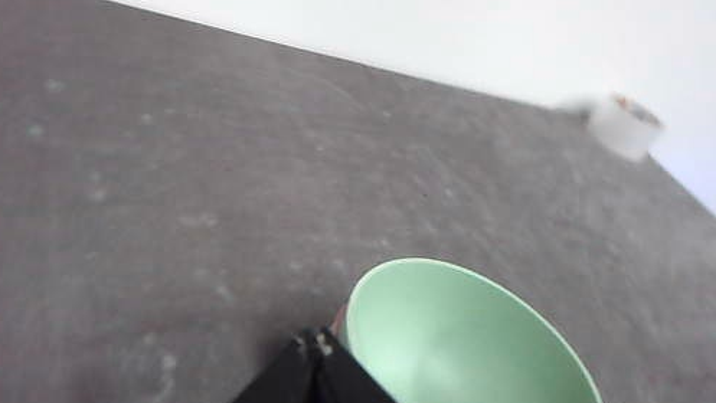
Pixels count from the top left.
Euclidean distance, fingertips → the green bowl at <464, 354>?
30.2 cm.
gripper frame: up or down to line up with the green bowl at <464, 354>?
Down.
